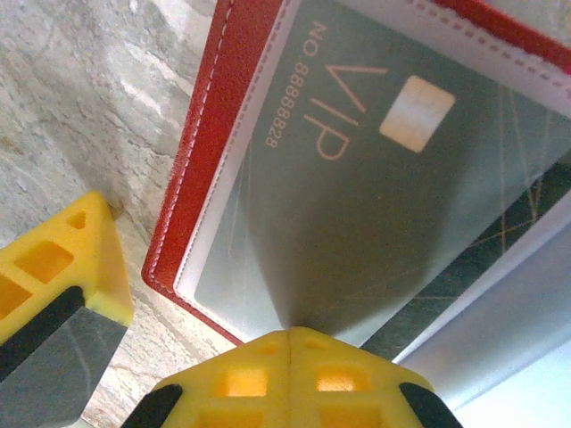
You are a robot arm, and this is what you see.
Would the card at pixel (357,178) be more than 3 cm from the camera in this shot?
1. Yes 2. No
1
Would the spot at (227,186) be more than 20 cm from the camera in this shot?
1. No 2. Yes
1
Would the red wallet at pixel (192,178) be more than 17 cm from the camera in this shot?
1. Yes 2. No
2
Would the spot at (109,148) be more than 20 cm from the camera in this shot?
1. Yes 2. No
2
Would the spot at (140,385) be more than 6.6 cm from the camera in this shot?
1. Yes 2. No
1
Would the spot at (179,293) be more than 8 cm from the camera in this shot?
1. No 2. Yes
2
